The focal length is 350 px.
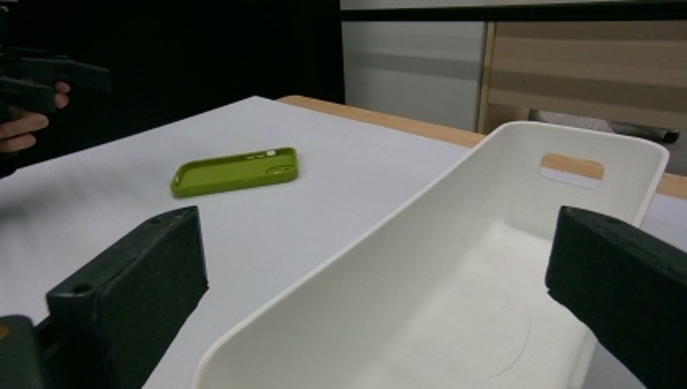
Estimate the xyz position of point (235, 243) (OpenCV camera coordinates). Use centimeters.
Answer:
(-9.8, 4.6, 32.4)

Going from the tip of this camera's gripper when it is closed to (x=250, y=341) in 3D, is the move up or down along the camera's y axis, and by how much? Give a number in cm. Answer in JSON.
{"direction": "down", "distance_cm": 4.9}

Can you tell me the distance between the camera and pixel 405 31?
4.930 ft

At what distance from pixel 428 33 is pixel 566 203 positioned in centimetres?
137.0

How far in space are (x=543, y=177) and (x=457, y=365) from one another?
16.0cm

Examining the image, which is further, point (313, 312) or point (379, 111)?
point (379, 111)

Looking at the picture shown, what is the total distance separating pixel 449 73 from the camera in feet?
4.865

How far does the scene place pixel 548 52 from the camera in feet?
4.136

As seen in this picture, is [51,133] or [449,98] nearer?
[51,133]

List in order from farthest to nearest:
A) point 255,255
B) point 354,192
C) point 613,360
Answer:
point 354,192 → point 255,255 → point 613,360

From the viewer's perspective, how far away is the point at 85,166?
0.514m

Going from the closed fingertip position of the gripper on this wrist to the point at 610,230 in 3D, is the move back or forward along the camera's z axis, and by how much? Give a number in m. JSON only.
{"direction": "back", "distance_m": 0.045}

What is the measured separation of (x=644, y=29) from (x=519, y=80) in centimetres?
38.4

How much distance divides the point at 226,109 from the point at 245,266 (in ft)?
1.617

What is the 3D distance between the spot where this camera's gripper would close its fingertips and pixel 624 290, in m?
0.066

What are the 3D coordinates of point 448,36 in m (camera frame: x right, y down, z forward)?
(0.423, -0.634, 1.411)

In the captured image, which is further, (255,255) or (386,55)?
(386,55)

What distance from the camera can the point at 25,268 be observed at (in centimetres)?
32.0

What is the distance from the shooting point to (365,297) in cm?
18.3

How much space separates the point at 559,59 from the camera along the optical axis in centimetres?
124.6

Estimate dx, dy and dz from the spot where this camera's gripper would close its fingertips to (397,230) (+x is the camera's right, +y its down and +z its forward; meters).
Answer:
(0.020, 0.013, 0.075)

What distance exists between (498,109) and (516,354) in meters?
1.574

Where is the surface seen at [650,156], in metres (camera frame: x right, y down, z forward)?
(0.194, -0.024, 0.220)

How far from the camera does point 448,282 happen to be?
0.257 m

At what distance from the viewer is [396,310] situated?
21.5 cm

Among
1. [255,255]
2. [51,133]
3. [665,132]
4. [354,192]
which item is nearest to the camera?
[255,255]

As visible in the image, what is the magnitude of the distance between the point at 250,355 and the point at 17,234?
0.391m
